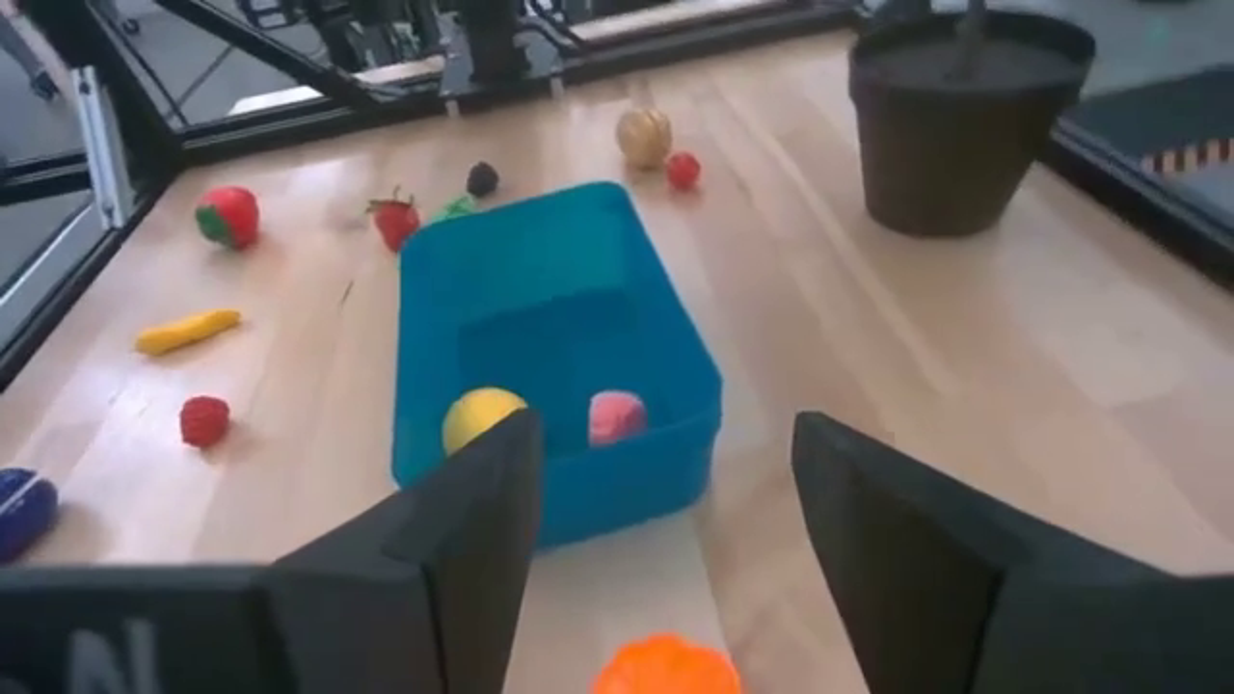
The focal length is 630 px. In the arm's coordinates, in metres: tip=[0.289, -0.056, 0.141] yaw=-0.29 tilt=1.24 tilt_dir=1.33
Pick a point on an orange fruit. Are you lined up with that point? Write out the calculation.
Orange fruit: at (662, 667)
Where the gripper would land, going straight down: below the picture
Offset right in the picture: about -0.014 m
Offset up in the picture: about 0.015 m
Picture right, in the arm's axes = (cos(yaw), sin(yaw)) = (cos(-0.29), sin(-0.29)) = (0.958, -0.286)
Picture up, in the arm's axes = (-sin(yaw), cos(yaw)) = (0.286, 0.958)
Move = offset right * picture right + offset up * picture up = -0.014 * (0.958, -0.286) + 0.015 * (0.286, 0.958) = (-0.009, 0.018) m
Target = tip + move = (0.289, -0.056) + (-0.009, 0.018) = (0.280, -0.038) m
Length of the move = sqrt((-0.009)^2 + 0.018^2) = 0.02012 m
Lined up (within 0.02 m)? 0.02012 >= 0.02, so no
